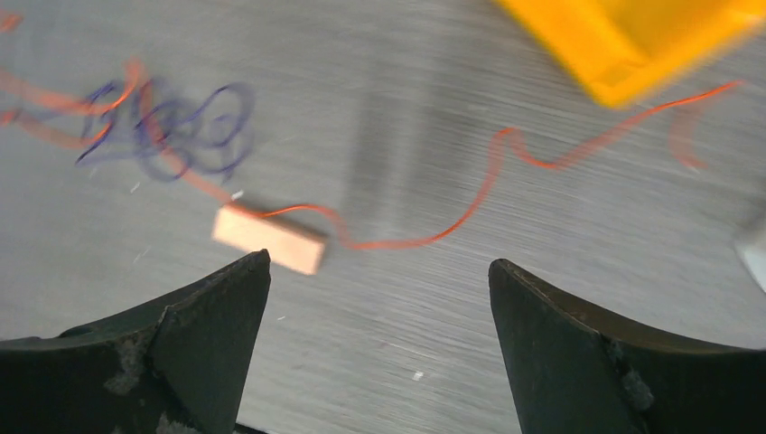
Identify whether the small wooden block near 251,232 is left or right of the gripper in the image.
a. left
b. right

a. left

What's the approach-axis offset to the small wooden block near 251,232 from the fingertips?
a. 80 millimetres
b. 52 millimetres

a. 80 millimetres

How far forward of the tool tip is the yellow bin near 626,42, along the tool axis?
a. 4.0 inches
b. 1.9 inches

a. 4.0 inches

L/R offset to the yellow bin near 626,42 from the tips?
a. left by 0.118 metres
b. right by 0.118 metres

b. right by 0.118 metres

